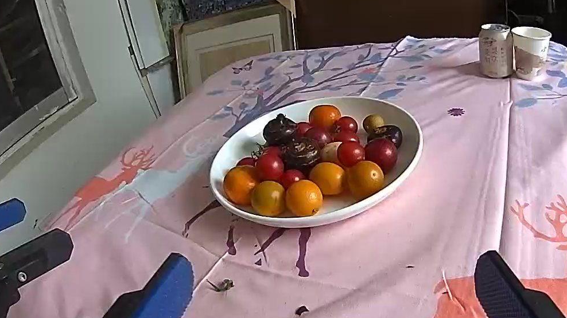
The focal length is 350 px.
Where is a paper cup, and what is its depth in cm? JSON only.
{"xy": [532, 41], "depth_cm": 51.0}
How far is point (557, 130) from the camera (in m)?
0.404
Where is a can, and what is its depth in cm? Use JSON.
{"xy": [497, 65], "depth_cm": 57.3}
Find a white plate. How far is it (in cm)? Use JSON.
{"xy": [245, 145], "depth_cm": 48.4}
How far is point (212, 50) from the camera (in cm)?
155.0
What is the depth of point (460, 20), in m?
1.251
